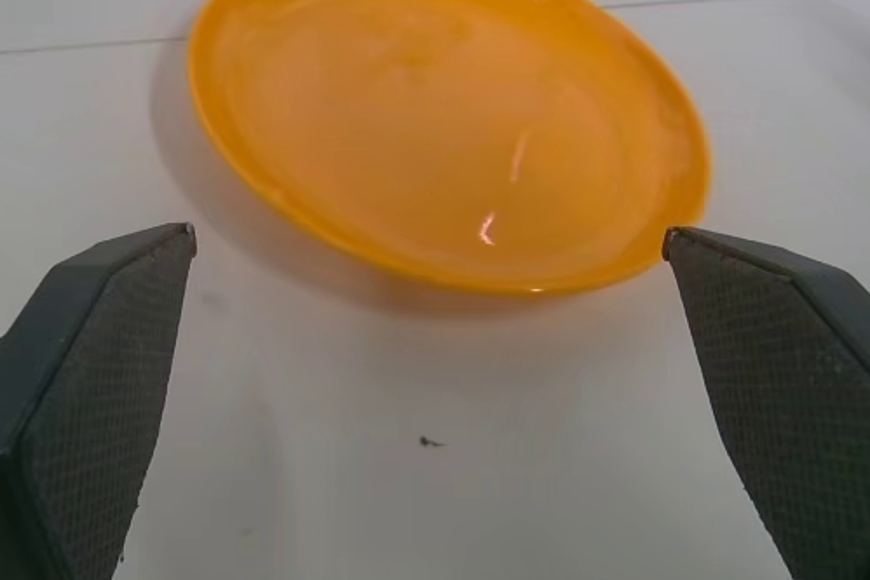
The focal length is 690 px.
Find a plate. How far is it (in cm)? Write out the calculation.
Pixel: (433, 105)
Endpoints: (190, 48), (706, 184)
Apparent span = √((706 − 190)² + (184 − 48)²) = 534 px
Actual span ≈ 18.8 cm
Depth = focal length × actual span ÷ apparent span = 690 × 18.8 ÷ 534 = 24.3 cm
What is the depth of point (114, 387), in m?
0.073
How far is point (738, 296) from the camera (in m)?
0.085
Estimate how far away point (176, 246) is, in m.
0.097
